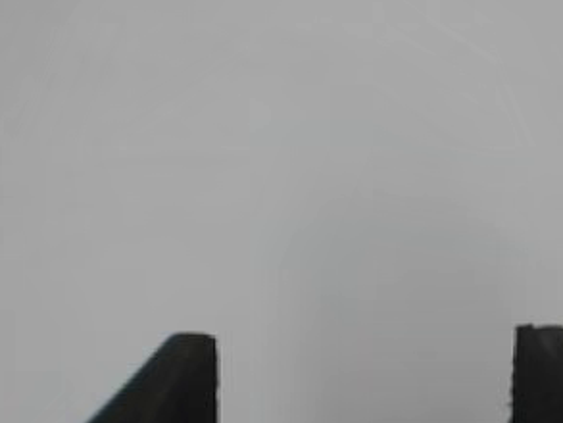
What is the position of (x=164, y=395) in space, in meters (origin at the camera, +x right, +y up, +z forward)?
(-0.012, -0.019, 0.100)

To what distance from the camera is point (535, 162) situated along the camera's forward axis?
0.427 meters

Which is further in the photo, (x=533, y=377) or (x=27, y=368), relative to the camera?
(x=27, y=368)

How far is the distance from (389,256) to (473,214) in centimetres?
4.4

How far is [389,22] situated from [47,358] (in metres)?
0.237

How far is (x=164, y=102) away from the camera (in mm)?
466

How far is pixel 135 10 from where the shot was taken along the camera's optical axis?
19.88 inches

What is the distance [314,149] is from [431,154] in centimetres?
5.5

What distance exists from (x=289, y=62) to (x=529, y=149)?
0.129 m

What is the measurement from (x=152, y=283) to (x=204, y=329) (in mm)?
33

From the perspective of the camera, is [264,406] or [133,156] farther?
[133,156]

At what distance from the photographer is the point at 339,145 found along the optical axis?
442 millimetres

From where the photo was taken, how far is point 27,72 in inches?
19.06

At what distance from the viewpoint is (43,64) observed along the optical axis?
0.487 metres

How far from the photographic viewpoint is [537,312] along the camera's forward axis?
15.07 inches

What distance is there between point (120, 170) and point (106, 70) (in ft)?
0.213

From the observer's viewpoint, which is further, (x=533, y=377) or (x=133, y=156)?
(x=133, y=156)

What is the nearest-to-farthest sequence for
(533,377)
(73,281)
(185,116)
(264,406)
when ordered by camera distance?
(533,377) < (264,406) < (73,281) < (185,116)

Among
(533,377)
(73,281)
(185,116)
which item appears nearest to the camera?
(533,377)

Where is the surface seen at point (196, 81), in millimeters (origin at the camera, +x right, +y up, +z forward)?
(-41, 64, 473)

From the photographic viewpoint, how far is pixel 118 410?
0.321 feet

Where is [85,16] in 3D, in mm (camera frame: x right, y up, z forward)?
(-101, 102, 505)

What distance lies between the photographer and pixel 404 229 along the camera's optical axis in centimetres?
41.1
